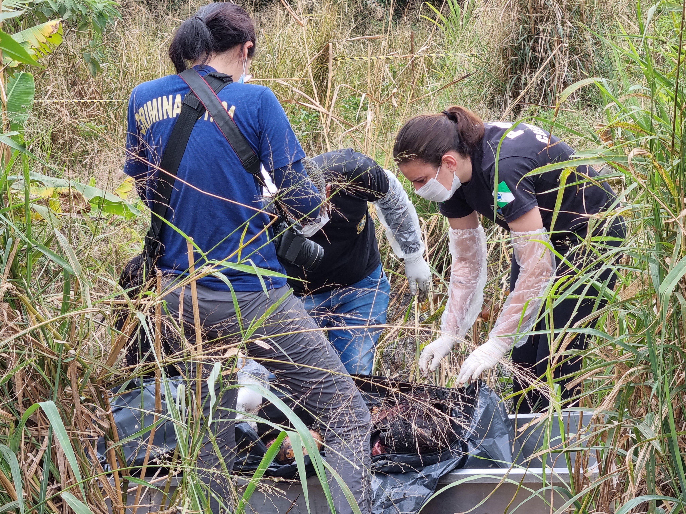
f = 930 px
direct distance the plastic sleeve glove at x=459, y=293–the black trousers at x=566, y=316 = 0.34 m
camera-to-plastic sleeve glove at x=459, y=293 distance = 2.67 m
